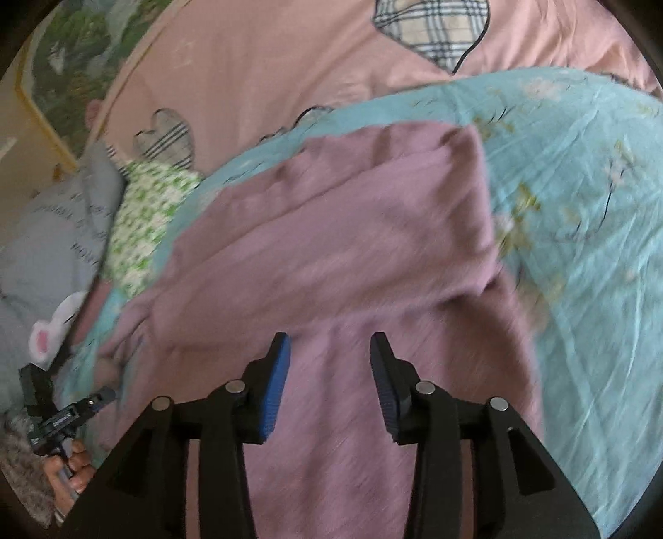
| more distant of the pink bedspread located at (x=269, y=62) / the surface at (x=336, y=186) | the pink bedspread located at (x=269, y=62) |
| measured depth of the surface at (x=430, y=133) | 23.7 centimetres |
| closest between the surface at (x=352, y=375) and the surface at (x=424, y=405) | the surface at (x=424, y=405) |
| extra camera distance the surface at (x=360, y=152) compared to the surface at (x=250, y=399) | 19.5 centimetres |
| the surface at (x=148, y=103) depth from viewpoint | 35.6 centimetres |
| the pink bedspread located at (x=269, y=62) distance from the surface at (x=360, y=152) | 24.9 centimetres |
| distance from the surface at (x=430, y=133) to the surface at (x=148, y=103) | 56.4 centimetres |
